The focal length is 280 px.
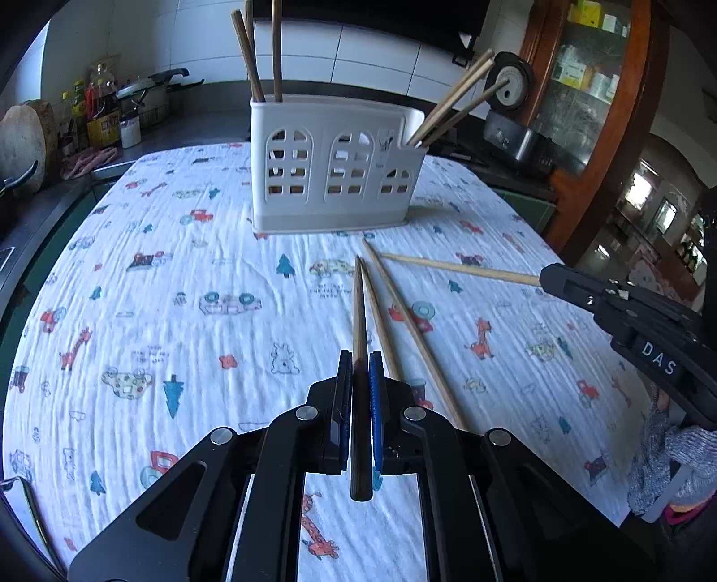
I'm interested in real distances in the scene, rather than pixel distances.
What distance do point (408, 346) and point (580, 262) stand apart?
147.5 cm

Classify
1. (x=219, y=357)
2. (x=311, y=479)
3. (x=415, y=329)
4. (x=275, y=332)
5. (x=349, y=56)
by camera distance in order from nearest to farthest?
(x=311, y=479) < (x=219, y=357) < (x=275, y=332) < (x=415, y=329) < (x=349, y=56)

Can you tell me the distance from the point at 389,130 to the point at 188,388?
285 millimetres

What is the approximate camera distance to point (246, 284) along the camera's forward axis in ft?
0.770

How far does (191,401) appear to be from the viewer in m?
0.152

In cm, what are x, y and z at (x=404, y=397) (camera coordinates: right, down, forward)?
(1.5, 3.8, 9.2)

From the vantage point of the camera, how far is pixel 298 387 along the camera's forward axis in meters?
0.180

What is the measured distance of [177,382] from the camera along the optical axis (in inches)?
6.23

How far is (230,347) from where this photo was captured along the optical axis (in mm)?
189

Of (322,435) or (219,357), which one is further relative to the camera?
(219,357)

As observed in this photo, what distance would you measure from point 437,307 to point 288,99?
265 millimetres

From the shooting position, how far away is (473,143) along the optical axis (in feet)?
3.385

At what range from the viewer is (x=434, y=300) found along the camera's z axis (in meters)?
0.264

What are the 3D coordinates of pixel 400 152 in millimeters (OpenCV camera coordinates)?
(42, -146, 269)

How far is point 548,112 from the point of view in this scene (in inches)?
34.15

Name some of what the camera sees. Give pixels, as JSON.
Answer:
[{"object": "chopstick", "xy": [359, 314]}]

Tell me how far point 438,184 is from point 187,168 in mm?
469

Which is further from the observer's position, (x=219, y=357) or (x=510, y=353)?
(x=510, y=353)
